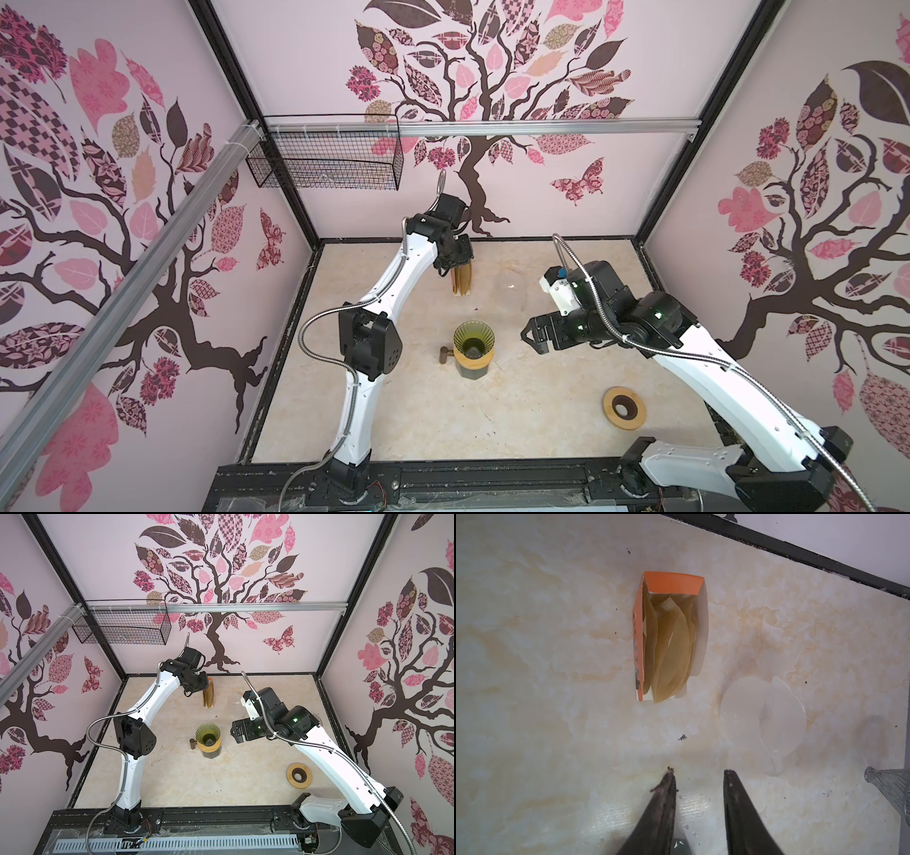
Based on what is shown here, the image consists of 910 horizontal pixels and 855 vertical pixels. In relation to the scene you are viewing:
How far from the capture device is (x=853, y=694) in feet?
1.23

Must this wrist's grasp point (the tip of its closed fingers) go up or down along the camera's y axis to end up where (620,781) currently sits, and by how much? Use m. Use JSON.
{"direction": "down", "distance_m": 0.073}

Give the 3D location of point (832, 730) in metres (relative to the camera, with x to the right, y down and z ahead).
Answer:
(0.301, 0.087, 0.362)

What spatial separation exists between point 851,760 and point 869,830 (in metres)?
0.17

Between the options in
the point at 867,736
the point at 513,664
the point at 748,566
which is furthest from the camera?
the point at 867,736

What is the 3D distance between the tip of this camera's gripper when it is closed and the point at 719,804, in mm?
253

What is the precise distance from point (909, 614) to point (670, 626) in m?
0.63

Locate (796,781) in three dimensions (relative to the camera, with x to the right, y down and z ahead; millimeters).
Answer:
(212, 169, 345)

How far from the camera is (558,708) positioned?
0.24 m

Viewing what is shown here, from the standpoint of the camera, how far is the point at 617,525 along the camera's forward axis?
246 millimetres

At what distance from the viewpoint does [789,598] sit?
31.9 centimetres

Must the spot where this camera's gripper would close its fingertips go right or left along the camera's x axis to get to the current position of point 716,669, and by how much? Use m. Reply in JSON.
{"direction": "right", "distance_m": 0.046}

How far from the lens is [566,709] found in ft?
0.81

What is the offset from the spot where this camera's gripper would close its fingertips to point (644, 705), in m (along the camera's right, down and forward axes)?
(-0.058, -0.021, 0.172)

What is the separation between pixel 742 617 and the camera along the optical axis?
0.979ft

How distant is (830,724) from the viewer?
0.36m

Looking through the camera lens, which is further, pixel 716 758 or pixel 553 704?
pixel 716 758

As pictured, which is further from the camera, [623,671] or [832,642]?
[832,642]

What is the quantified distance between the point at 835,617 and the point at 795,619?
0.343ft

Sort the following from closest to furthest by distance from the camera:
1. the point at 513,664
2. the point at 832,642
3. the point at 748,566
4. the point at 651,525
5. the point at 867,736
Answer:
the point at 513,664, the point at 651,525, the point at 748,566, the point at 832,642, the point at 867,736

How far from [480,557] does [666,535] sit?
0.685 ft

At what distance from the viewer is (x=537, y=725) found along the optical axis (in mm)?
239

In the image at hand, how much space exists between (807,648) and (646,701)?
303 millimetres

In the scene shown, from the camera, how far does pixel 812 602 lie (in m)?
0.33

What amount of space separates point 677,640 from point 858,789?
0.51m

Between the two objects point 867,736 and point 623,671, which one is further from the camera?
point 867,736

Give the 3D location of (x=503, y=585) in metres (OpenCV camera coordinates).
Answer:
(-0.197, -0.102, 0.222)
